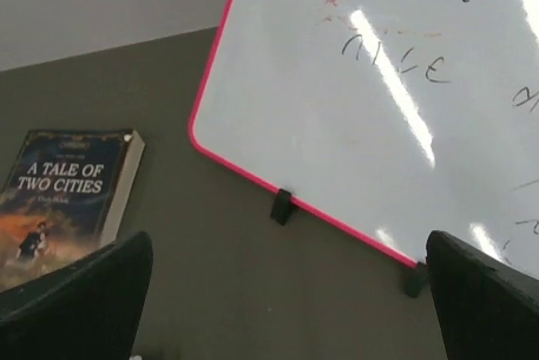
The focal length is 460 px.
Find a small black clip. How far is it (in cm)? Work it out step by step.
Location: (282, 209)
Edges: (276, 220), (290, 192)
Size in pixels = sqrt((290 - 276)^2 + (220 - 192)^2) = 31 px
Actual size ≈ 3.1 cm
Distance from the camera = focal length * actual size / size in pixels = 460 * 3.1 / 31 = 46.0 cm
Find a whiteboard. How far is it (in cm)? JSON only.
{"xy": [442, 60], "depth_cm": 37.9}
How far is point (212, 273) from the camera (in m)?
0.455
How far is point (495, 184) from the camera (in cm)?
37.3
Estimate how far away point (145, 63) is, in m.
0.591
